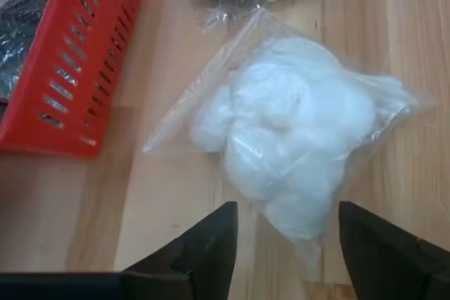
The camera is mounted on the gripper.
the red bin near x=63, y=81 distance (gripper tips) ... 113 millimetres.
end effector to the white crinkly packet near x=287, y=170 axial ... 6 millimetres.
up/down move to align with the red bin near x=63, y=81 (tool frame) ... Up by 46 millimetres.
